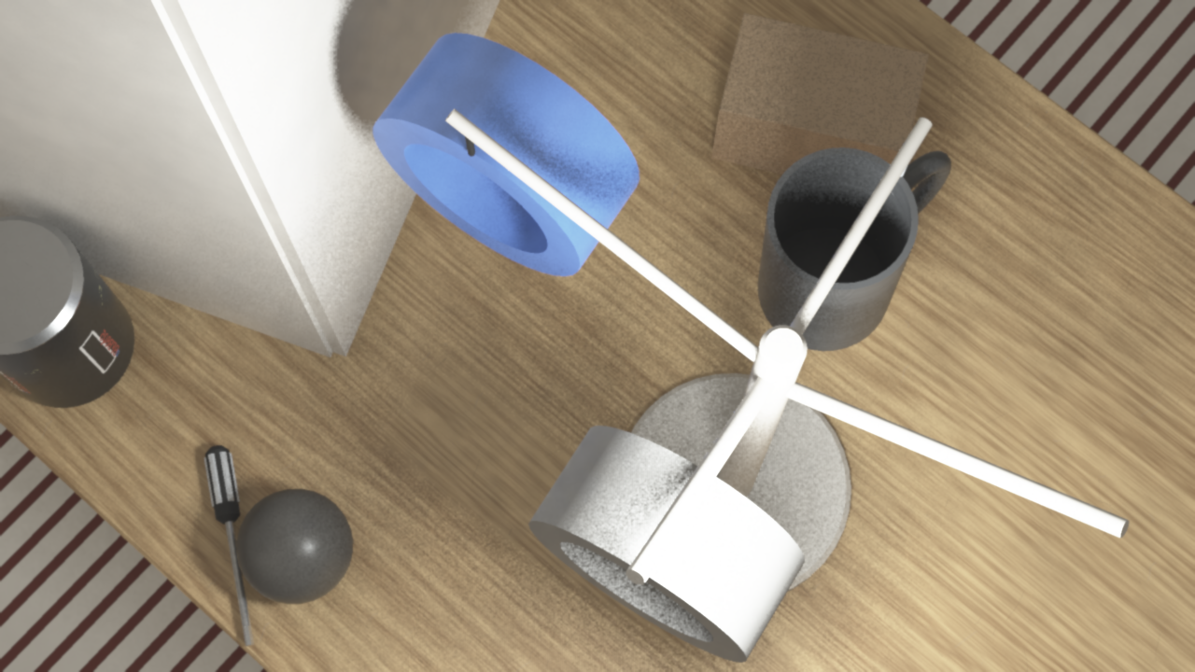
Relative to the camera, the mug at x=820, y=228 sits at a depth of 868 millimetres.
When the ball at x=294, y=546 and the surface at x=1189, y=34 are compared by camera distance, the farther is the surface at x=1189, y=34.
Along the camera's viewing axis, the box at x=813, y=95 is 940 millimetres out.
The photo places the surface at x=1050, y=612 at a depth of 921 millimetres.
